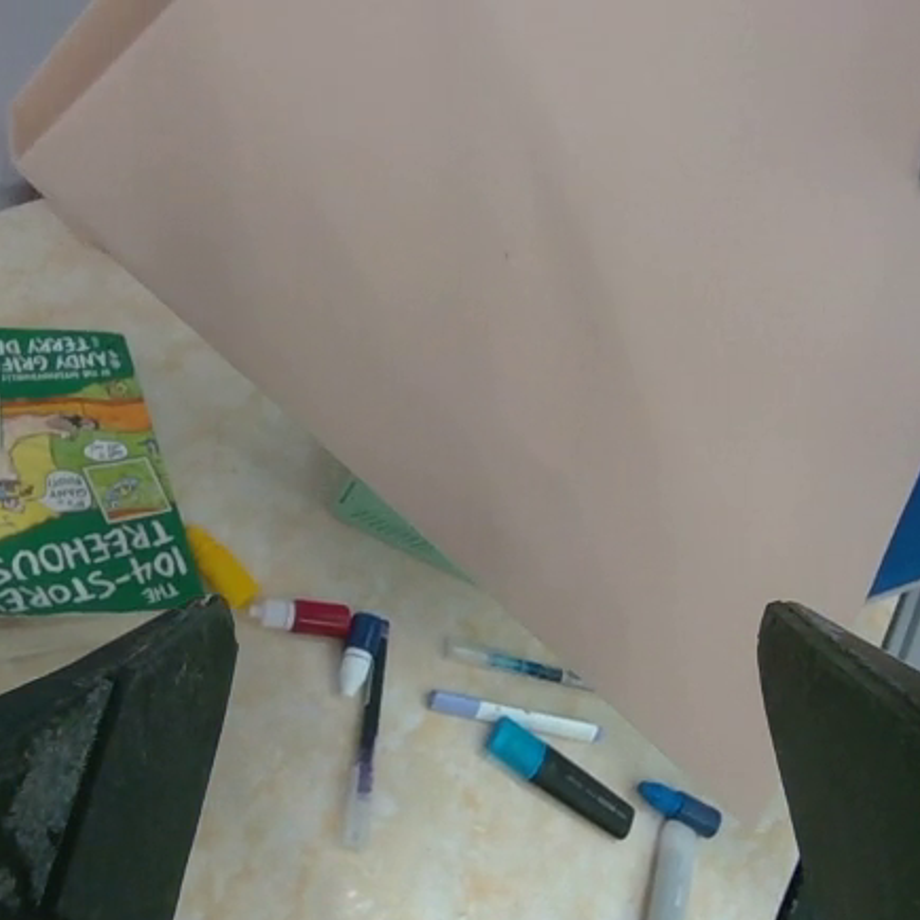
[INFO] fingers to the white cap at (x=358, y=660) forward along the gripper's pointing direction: 20 cm.
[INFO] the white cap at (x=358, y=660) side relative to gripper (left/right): Left.
